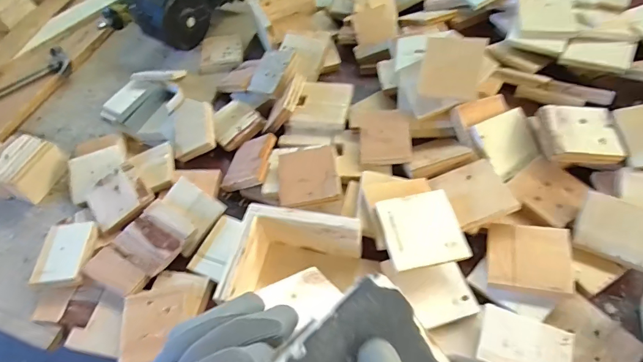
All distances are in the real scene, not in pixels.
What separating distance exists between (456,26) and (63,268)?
77.6 centimetres

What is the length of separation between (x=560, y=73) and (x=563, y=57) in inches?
2.09

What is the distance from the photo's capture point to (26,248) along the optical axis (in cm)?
60.4

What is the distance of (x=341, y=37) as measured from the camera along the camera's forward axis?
0.774 metres

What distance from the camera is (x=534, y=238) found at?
0.499 metres

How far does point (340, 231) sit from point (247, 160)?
22.5 centimetres

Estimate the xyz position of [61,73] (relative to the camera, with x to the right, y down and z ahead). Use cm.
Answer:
(-53.9, -22.3, 80.7)

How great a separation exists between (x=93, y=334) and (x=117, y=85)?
51.2 cm

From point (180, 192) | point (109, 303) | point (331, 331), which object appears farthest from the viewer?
point (180, 192)

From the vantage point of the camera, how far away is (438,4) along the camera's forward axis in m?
0.796

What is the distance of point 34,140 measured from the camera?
0.633 metres

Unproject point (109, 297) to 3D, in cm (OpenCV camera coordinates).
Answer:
(-28.4, 15.6, 52.7)

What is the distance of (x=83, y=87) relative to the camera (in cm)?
80.7

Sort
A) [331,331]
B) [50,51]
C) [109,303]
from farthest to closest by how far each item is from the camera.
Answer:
[50,51]
[109,303]
[331,331]

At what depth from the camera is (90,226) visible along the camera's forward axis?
0.579 metres

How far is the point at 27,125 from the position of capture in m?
0.743

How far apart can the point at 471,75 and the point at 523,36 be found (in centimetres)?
20.6

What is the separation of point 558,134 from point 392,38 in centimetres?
32.7

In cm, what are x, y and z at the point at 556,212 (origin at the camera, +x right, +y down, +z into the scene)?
(30.3, 4.1, 52.9)

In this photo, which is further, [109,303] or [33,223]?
[33,223]

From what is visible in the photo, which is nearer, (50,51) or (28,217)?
(28,217)

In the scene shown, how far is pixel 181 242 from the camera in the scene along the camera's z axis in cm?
55.0

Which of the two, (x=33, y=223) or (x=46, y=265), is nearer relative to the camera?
(x=46, y=265)
